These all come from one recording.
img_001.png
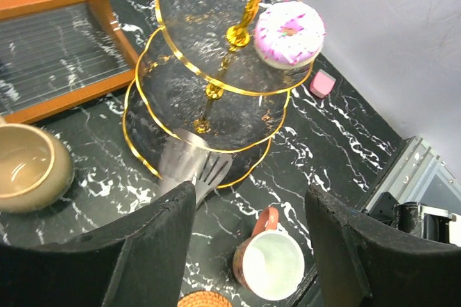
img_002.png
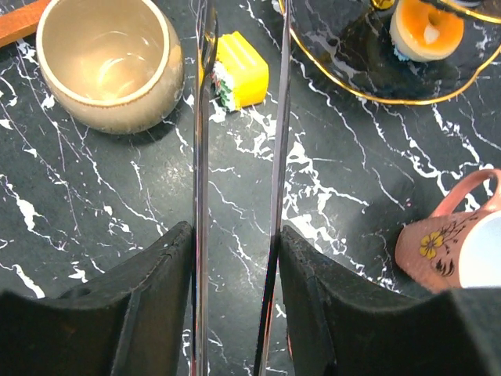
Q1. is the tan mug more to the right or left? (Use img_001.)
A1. left

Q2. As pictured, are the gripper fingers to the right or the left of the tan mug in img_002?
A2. left

